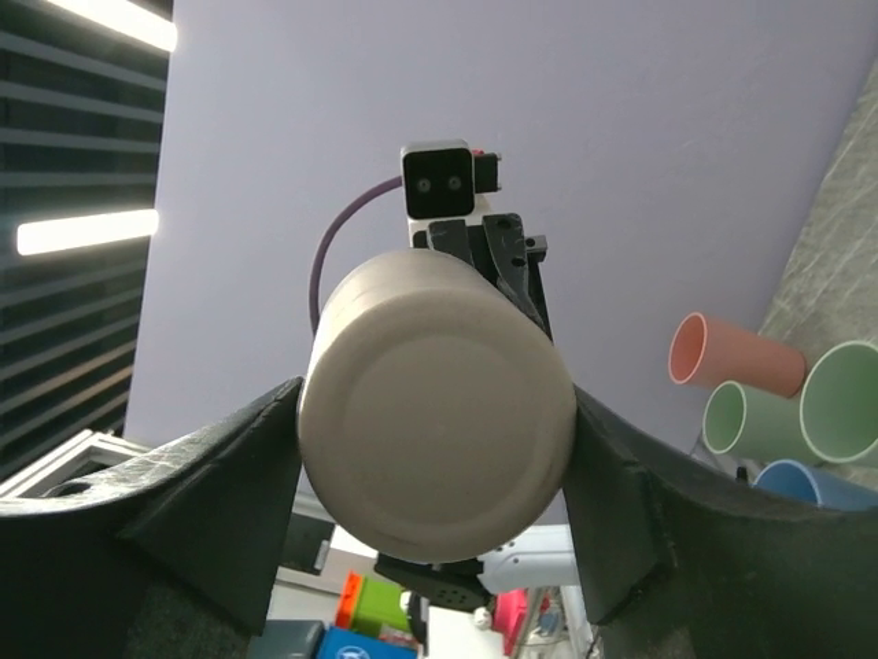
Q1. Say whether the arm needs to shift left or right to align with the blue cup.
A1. Right

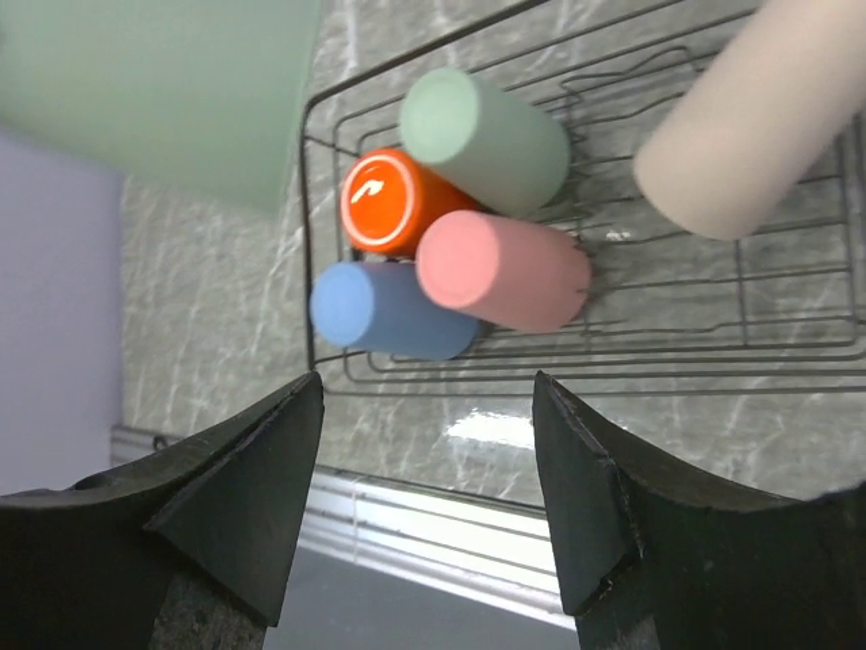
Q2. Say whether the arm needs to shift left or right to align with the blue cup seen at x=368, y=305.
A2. Left

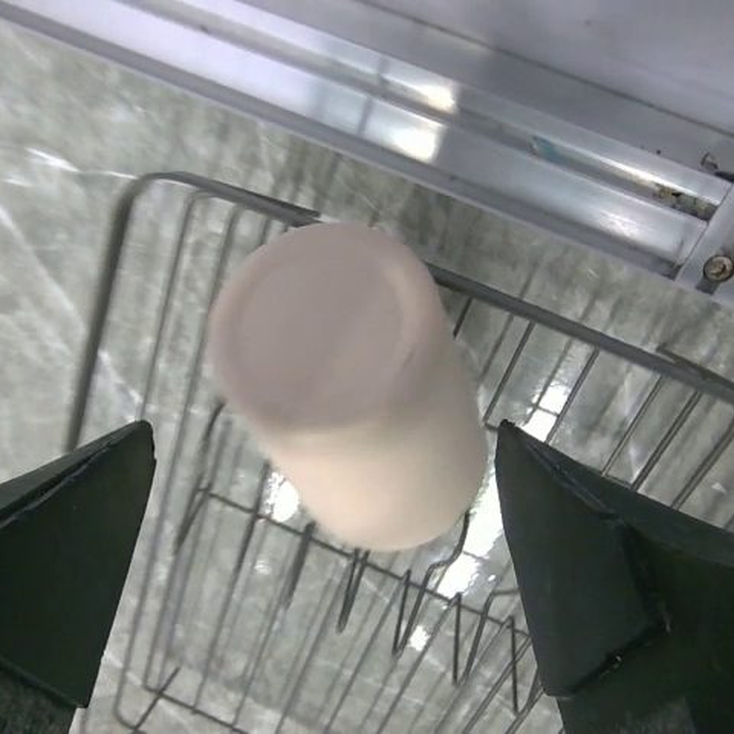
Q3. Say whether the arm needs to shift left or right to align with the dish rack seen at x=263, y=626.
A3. Left

